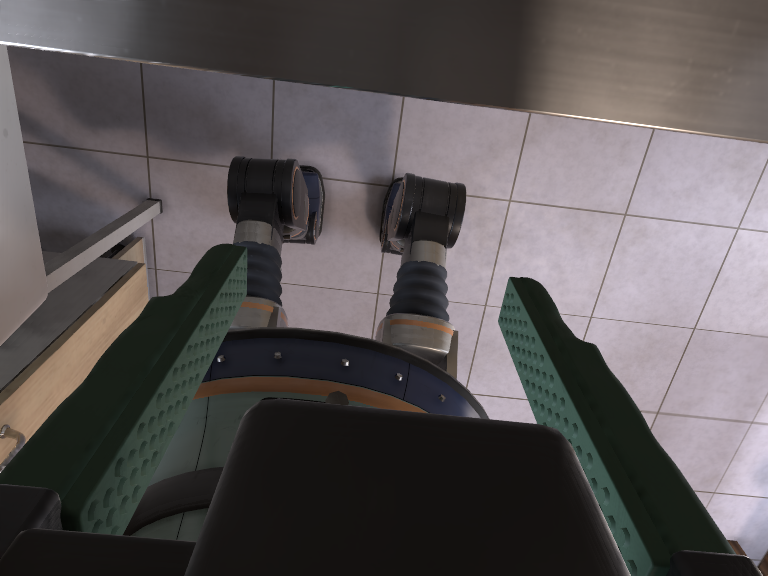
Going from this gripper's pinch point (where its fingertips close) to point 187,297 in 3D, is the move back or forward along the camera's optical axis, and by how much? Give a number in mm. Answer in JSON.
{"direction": "back", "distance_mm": 41}

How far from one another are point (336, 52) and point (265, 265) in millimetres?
480

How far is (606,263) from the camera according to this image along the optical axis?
4.643 feet

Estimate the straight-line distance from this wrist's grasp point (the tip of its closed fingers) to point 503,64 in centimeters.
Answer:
26.0

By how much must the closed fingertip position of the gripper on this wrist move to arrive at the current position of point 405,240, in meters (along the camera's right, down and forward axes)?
(0.039, -0.081, 0.752)

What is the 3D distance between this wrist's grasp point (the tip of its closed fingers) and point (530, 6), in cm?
27.4

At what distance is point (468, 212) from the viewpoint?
135.5 centimetres

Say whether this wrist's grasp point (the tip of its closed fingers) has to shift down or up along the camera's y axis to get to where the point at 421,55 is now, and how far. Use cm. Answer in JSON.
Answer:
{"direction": "up", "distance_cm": 15.6}

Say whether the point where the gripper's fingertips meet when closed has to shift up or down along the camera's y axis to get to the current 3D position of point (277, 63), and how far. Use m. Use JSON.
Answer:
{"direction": "up", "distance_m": 0.152}

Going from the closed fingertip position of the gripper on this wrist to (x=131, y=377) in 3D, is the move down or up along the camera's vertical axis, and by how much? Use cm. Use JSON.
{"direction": "down", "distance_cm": 1.8}

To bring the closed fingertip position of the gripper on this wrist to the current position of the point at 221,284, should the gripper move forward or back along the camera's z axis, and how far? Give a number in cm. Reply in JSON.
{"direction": "back", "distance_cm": 3.1}

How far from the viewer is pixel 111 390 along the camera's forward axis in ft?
0.312

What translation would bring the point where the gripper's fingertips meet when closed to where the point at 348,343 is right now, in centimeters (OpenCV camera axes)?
(-2.9, 5.0, 30.0)

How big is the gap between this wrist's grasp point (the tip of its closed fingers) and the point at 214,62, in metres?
0.271

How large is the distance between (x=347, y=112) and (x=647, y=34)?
963 millimetres

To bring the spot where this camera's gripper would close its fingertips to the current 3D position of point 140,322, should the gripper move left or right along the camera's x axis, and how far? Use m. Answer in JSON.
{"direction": "left", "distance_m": 0.051}

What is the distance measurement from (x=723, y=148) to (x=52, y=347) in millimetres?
1502

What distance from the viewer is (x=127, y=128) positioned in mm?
1266

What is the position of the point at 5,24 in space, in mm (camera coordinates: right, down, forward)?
(-251, -175, 353)

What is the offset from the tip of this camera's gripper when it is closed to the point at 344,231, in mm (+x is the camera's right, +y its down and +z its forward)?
(-100, -145, 1209)
